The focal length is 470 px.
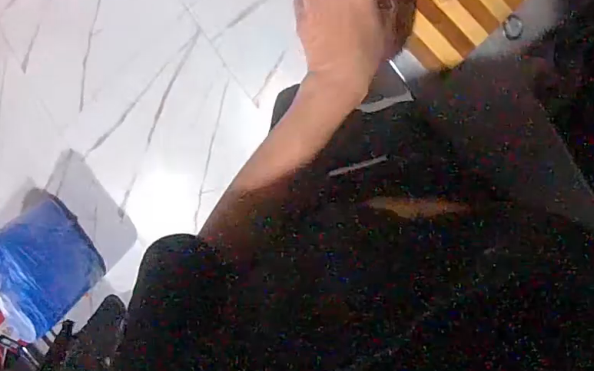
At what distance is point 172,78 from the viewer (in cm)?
135.6

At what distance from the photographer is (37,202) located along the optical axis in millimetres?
1499

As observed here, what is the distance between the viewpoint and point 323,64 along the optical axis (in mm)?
369

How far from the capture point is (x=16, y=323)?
1211 millimetres

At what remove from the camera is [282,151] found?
374mm

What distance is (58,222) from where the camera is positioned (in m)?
1.50
